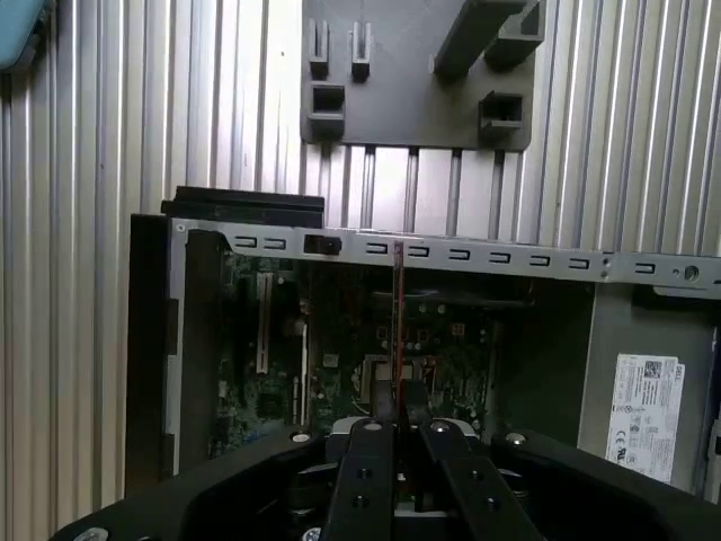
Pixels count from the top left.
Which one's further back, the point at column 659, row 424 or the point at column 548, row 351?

the point at column 548, row 351

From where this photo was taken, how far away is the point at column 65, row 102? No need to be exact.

38 centimetres

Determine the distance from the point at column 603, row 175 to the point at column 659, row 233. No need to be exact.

8 centimetres

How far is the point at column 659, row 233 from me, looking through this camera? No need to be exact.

41 centimetres

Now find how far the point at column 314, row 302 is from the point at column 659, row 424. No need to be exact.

26 centimetres

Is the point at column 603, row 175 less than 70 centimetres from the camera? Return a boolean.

true

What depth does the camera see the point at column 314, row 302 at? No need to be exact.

39 centimetres

